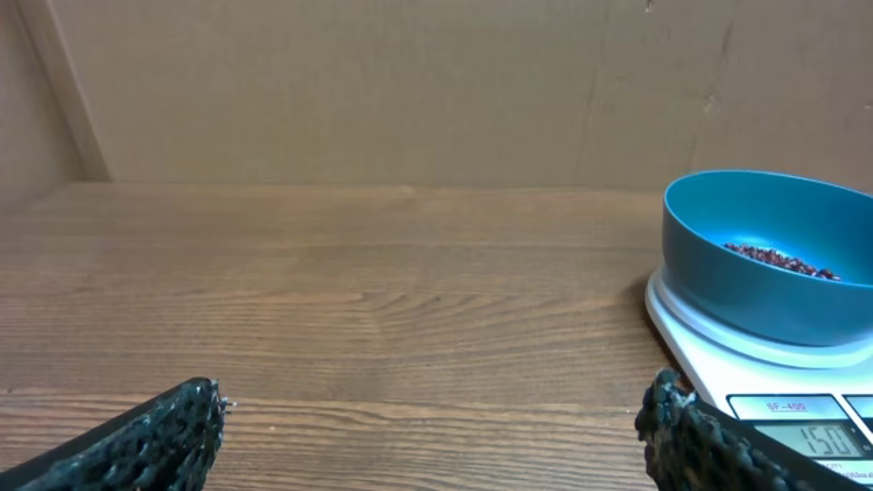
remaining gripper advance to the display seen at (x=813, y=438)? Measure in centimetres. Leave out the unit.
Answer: 10.9
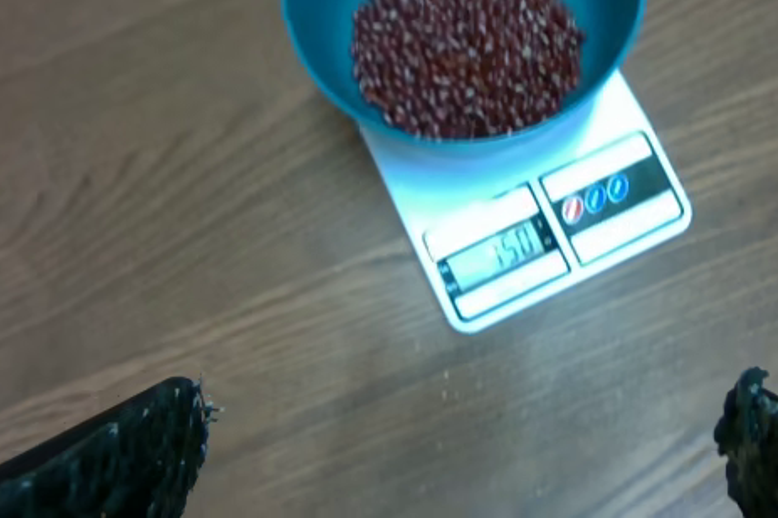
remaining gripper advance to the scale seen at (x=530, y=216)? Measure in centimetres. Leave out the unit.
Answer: 20.7
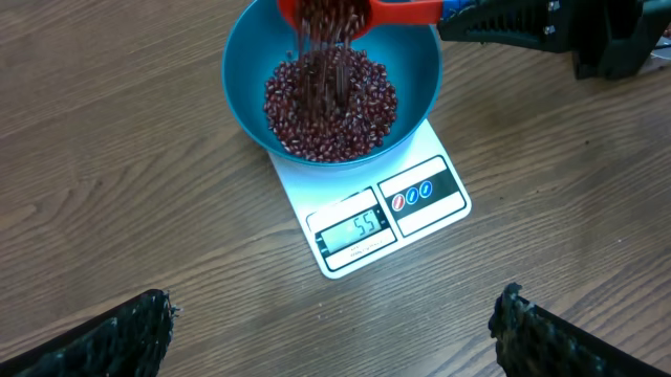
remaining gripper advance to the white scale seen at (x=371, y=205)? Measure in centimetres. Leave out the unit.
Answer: 20.5
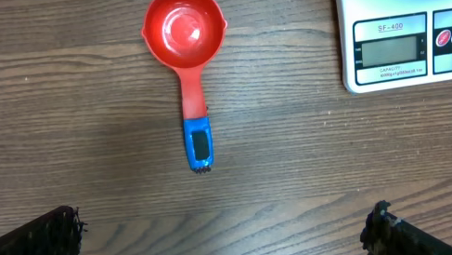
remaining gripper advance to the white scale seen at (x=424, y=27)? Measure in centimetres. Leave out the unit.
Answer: 20.0
